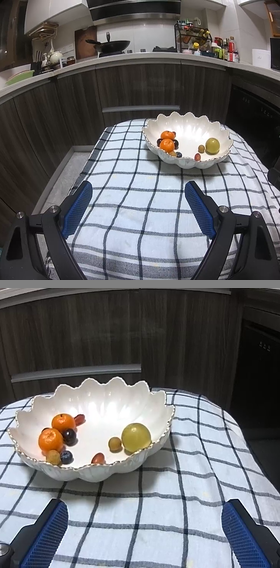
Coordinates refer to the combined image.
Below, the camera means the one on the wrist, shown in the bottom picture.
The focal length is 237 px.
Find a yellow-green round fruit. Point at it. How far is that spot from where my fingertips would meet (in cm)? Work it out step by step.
Where the fingertips would meet: pixel (146, 500), depth ≈ 12.9 cm
Yellow-green round fruit: pixel (136, 437), depth ≈ 36.5 cm
Forward = object depth - fingertip depth = 36.5 - 12.9 = 23.6 cm
Right of the fingertips ≈ -1.4 cm
Down from the fingertips ≈ -3.4 cm
Distance = √(forward² + right² + down²) = √(23.6² + (-1.4)² + (-3.4)²) = 23.9 cm
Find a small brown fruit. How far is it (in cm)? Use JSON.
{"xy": [114, 444], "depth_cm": 38.8}
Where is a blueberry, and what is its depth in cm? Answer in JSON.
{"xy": [65, 456], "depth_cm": 36.5}
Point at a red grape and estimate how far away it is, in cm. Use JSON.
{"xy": [97, 457], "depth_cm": 35.9}
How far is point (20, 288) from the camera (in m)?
0.683
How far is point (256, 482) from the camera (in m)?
0.323
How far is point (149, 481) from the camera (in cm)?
34.6
